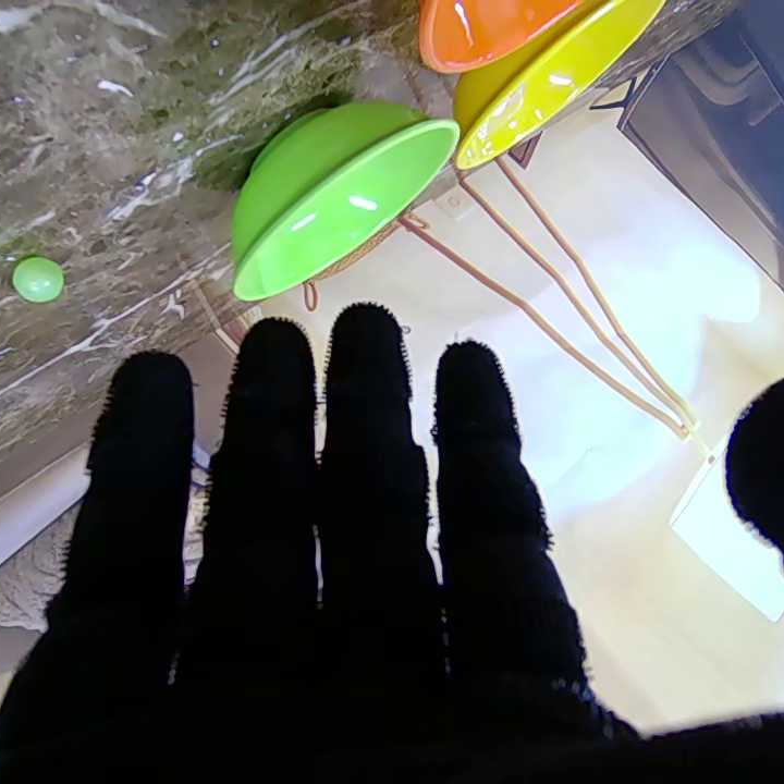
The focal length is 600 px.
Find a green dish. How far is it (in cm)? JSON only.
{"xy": [352, 161], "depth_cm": 26.0}
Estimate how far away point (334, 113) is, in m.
0.283
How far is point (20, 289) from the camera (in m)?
0.258
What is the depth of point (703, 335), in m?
0.862
